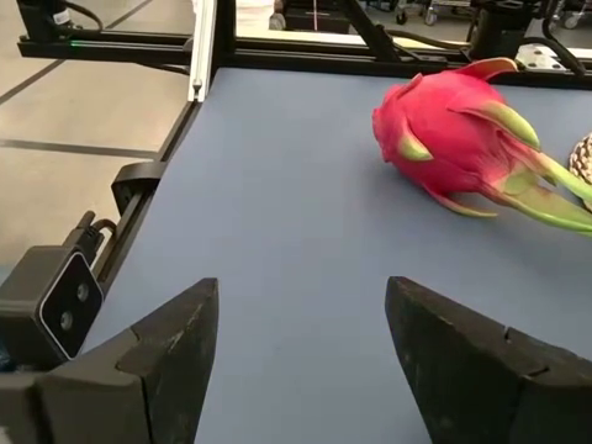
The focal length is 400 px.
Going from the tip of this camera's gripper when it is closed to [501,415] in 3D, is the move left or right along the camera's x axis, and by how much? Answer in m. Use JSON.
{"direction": "right", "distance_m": 0.031}

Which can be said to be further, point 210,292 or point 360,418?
point 360,418

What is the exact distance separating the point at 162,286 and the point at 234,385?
0.078 m

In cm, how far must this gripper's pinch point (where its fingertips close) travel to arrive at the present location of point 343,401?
11.4

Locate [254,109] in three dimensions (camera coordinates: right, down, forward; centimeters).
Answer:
(-4.6, -12.3, 43.2)

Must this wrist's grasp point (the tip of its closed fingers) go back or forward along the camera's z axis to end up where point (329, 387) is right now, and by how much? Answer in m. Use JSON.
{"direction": "forward", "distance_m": 0.092}

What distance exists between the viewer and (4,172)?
1.676 m

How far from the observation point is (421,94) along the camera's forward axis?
0.980ft

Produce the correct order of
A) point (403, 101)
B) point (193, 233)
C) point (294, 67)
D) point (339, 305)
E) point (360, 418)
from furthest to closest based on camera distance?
1. point (294, 67)
2. point (403, 101)
3. point (193, 233)
4. point (339, 305)
5. point (360, 418)

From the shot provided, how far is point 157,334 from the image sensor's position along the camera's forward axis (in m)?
0.068

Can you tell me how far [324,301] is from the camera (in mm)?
244

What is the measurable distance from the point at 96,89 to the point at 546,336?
269.7 centimetres

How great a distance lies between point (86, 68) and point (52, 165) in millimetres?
1203

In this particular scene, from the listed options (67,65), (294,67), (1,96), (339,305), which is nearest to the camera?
(339,305)

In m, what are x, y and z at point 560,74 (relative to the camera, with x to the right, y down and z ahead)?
(0.329, -0.184, 0.523)

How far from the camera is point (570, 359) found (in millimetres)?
66

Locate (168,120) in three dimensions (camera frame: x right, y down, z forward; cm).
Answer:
(-70.7, -56.2, 214.7)

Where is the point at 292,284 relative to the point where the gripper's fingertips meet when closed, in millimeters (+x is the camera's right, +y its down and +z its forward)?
(-4, 20, 142)

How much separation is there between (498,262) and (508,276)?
0.013 meters

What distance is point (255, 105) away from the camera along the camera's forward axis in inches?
17.31

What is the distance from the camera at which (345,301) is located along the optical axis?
0.245 metres

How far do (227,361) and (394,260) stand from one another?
13.1 cm

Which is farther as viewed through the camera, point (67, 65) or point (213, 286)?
point (67, 65)

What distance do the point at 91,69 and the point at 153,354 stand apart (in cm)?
306.2

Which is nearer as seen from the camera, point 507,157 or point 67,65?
point 507,157

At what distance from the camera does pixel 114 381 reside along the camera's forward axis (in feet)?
0.170

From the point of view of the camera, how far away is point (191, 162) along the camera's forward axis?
0.342 meters
